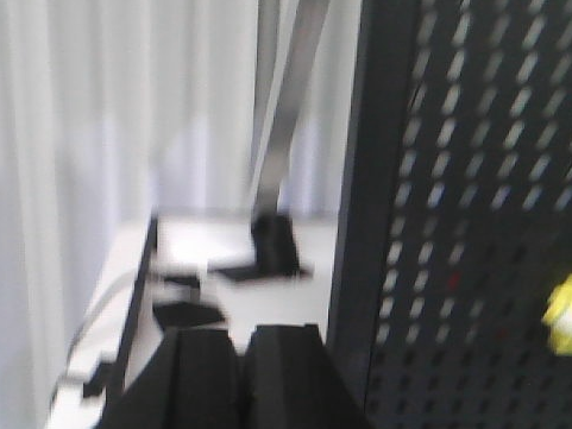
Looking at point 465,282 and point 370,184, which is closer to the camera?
point 370,184

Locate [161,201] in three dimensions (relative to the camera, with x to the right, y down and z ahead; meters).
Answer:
(-0.225, -0.023, 1.042)

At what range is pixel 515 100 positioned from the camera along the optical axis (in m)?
0.279

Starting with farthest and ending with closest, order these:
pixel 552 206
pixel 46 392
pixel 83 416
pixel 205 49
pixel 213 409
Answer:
pixel 46 392 > pixel 205 49 > pixel 83 416 > pixel 552 206 > pixel 213 409

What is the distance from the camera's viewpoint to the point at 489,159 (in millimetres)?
287

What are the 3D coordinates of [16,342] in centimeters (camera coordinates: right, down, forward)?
(-51.9, 24.8, 109.8)

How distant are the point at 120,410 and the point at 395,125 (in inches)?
8.63

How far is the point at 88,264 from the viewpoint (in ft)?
3.492

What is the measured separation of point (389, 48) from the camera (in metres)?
0.265

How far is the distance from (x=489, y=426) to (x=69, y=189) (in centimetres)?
83.7

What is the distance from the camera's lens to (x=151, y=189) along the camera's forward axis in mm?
1035

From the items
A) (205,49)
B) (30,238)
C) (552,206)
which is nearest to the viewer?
(552,206)

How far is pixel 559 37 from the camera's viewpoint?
10.74 inches

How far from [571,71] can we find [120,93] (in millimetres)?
819

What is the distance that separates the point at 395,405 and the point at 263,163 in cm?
45.6

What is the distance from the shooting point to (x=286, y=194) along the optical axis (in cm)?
104.1

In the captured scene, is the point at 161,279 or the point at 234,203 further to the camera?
the point at 234,203

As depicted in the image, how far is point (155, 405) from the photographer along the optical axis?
0.083 meters

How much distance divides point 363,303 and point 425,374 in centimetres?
5.8

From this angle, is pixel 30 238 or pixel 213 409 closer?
pixel 213 409

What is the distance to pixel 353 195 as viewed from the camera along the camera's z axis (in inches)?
11.25

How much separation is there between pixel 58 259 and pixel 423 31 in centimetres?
90.9

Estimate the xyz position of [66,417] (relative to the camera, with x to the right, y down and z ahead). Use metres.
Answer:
(-0.176, 0.164, 0.460)
